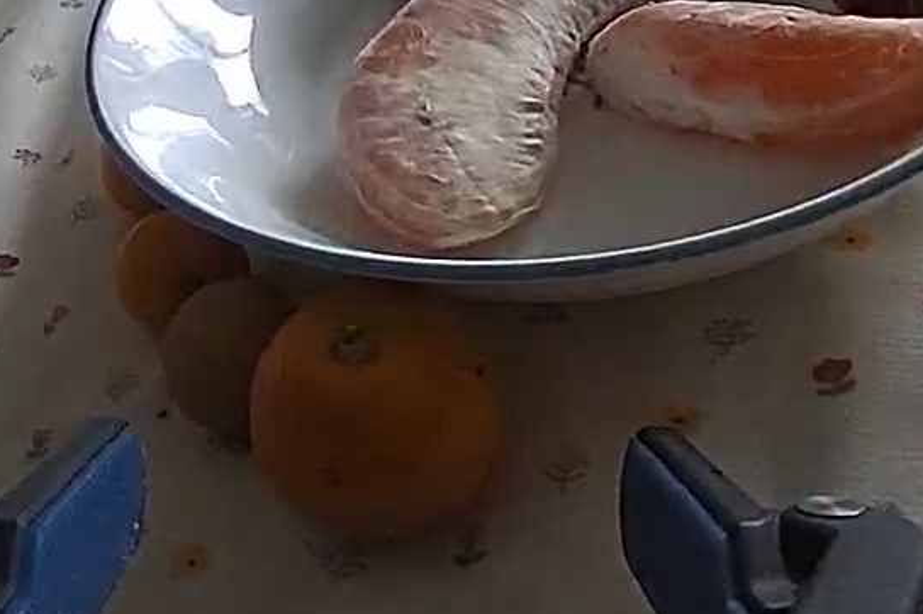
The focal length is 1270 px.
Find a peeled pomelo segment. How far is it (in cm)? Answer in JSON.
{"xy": [781, 75], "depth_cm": 21.1}
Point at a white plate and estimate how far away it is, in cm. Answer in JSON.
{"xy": [234, 22], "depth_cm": 28.9}
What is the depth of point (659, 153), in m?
0.231
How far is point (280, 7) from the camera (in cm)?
29.9
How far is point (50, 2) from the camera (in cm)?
36.1
